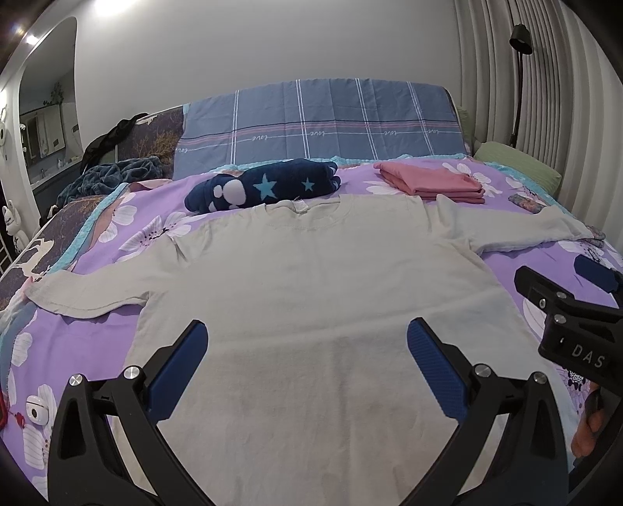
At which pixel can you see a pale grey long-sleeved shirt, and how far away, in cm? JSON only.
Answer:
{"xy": [311, 296], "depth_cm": 25.7}

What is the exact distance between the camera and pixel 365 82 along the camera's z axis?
991 mm

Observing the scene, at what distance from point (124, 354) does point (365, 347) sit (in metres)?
0.27

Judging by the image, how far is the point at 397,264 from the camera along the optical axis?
0.942ft

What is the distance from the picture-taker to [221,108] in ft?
3.13

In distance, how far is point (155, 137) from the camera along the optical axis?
0.96m

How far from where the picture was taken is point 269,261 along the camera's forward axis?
31.4 cm

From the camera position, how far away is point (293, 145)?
944mm

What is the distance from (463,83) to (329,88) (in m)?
1.05

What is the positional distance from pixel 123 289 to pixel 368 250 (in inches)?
14.65

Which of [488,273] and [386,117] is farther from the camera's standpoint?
[386,117]

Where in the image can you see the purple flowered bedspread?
[97,339]

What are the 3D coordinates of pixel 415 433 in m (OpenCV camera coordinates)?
(0.080, 0.135, 0.127)

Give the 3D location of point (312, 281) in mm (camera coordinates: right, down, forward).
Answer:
(4, 33, 276)

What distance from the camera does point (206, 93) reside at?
3.340 feet

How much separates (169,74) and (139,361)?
1.51 metres

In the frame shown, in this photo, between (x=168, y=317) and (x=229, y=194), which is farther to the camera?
(x=229, y=194)

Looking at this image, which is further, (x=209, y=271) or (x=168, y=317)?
(x=209, y=271)

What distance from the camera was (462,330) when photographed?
0.20m

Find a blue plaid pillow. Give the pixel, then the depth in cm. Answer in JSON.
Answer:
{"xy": [319, 121], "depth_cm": 97.0}

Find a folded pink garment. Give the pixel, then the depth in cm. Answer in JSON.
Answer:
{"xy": [432, 182], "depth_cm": 44.3}
